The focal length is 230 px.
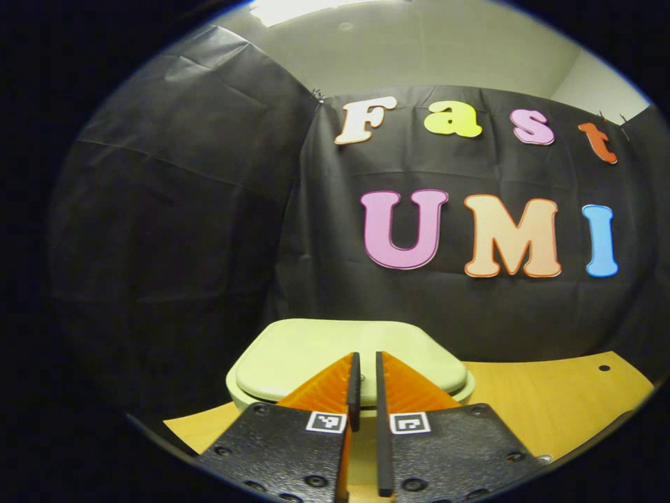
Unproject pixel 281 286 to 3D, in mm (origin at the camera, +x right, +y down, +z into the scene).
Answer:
(-231, 164, 913)

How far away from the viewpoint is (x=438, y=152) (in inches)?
25.85

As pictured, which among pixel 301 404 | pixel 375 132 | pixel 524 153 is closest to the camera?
pixel 301 404

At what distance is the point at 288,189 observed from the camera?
0.904m

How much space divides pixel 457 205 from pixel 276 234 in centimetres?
69.0

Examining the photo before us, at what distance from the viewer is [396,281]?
70.2cm

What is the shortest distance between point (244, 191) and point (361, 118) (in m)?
0.621

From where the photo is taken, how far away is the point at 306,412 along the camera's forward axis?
0.222ft

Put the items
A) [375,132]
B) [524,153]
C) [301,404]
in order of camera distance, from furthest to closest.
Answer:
[375,132] → [524,153] → [301,404]

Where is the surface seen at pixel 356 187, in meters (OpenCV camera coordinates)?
(0.077, -0.274, 0.798)

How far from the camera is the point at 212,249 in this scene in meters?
0.603

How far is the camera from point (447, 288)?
0.619 meters

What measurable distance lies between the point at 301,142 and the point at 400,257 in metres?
0.737

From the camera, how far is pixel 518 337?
0.486 m

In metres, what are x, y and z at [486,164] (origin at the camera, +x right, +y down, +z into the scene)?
(0.503, -0.351, 0.572)

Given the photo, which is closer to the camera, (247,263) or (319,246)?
(247,263)

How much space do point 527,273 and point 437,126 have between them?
2.287 feet

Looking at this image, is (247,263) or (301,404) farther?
(247,263)

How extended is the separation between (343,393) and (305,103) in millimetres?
1179

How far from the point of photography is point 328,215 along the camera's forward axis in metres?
0.852

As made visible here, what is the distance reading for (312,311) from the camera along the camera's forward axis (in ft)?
2.855

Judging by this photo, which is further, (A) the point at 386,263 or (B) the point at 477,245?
(A) the point at 386,263

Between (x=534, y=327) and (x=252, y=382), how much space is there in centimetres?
79.3
